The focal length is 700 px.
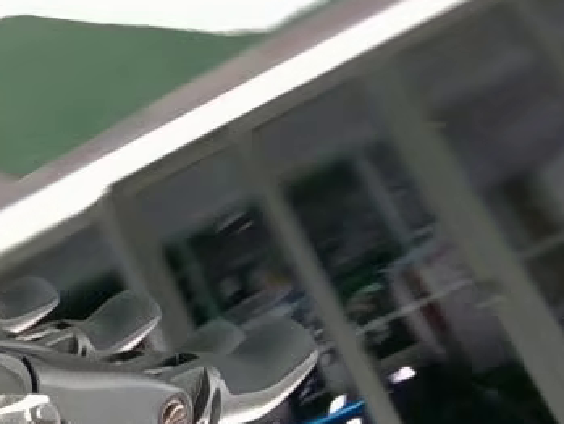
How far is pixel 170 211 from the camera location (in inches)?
107.80

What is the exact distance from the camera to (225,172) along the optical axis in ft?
9.003

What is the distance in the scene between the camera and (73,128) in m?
0.652

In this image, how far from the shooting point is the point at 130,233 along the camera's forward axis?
272.3 centimetres

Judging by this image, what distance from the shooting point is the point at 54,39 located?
0.516 m

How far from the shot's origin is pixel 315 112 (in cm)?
278.0

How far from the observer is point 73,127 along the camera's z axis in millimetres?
648

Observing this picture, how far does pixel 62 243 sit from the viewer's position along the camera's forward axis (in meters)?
2.703

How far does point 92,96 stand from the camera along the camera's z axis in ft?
2.031
